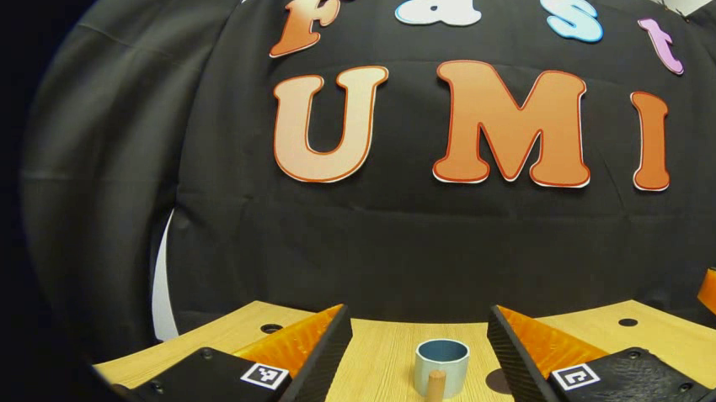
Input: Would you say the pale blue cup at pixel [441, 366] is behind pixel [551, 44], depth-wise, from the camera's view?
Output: Nope
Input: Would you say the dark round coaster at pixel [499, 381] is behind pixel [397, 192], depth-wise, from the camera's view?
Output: Nope
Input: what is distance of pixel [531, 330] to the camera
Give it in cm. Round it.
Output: Approximately 9 cm
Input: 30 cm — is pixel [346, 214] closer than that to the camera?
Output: Nope
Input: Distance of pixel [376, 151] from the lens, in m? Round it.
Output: Approximately 0.60 m
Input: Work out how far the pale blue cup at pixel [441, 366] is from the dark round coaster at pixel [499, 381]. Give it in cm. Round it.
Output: Approximately 16 cm
